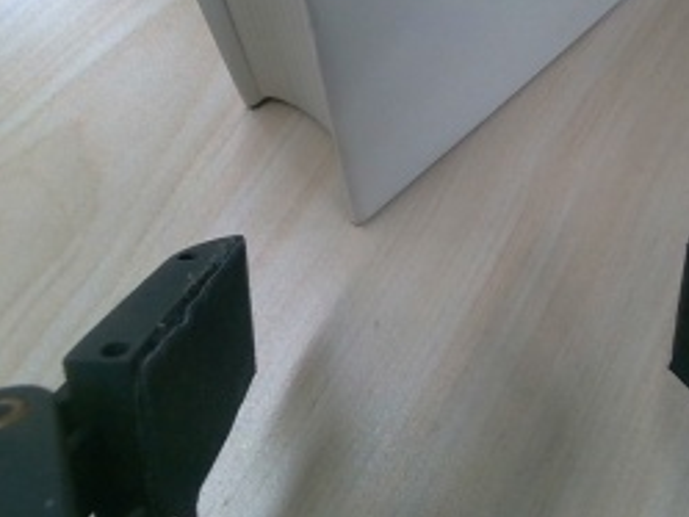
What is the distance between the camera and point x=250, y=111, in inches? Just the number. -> 6.2
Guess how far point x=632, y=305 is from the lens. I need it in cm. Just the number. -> 13.0
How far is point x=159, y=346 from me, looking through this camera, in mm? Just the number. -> 73
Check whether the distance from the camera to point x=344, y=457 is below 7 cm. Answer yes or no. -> No
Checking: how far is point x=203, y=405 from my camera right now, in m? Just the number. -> 0.084
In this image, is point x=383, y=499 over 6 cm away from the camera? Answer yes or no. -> Yes
